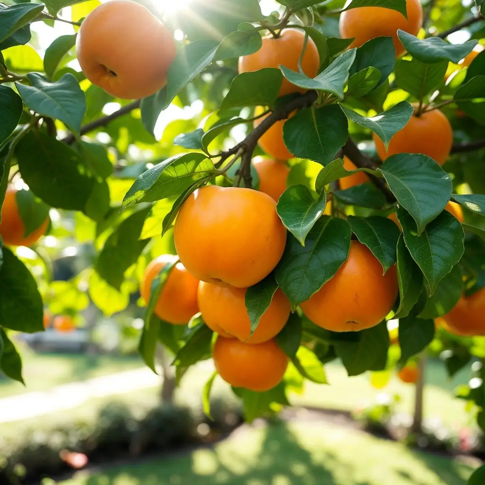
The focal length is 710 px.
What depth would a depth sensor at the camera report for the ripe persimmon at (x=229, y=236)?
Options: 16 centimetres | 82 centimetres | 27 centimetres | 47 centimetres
47 centimetres
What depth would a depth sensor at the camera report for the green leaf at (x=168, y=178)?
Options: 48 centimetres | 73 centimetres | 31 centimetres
48 centimetres
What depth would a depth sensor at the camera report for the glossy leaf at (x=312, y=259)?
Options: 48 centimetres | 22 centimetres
48 centimetres
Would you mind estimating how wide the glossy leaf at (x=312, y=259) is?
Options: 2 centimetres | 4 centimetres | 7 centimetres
4 centimetres
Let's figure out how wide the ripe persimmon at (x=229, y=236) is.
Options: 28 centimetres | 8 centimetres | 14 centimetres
8 centimetres
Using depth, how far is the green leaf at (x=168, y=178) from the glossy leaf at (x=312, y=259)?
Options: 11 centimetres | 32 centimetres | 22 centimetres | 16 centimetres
11 centimetres
